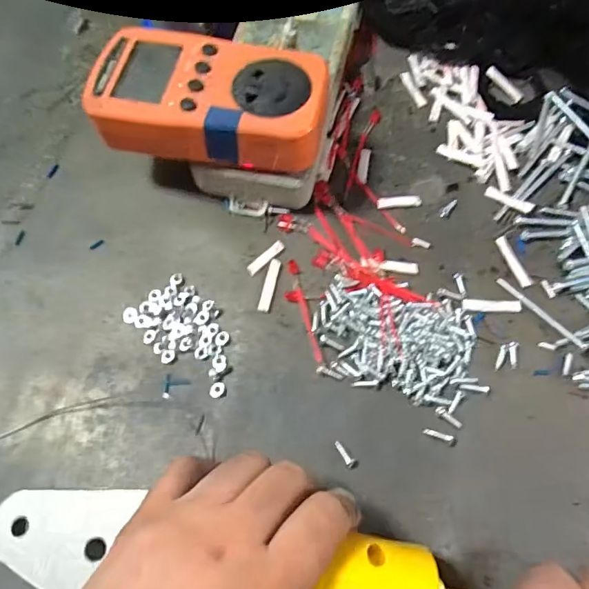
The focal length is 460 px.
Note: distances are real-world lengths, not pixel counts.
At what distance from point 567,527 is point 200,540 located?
173 mm

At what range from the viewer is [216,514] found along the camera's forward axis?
0.17 m

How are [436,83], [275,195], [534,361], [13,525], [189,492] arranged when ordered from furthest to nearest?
[436,83], [275,195], [534,361], [13,525], [189,492]

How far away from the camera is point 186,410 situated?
248 millimetres

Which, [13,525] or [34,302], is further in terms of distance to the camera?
[34,302]

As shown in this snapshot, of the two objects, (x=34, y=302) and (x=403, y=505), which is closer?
(x=403, y=505)

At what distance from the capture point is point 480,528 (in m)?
0.22

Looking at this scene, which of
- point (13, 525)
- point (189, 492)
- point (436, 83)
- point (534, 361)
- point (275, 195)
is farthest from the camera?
point (436, 83)

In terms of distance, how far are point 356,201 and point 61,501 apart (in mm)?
228

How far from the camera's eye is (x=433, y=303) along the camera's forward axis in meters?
0.26

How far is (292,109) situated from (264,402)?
15.7 centimetres

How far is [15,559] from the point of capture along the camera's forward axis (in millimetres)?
199

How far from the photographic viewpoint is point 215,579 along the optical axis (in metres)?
0.15

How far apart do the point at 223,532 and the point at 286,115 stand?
198 mm

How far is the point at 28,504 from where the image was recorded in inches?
8.23

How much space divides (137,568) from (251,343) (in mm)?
125

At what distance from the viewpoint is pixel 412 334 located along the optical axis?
0.833ft

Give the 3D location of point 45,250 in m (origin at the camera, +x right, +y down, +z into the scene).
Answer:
(-0.158, -0.028, 0.294)

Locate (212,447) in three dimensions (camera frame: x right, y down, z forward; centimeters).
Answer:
(-4.2, 7.9, 23.8)

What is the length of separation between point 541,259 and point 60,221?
0.30 metres

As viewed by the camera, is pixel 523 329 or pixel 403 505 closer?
pixel 403 505

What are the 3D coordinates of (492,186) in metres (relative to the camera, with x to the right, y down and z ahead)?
(0.129, -0.070, 0.302)

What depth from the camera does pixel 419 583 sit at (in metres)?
0.17
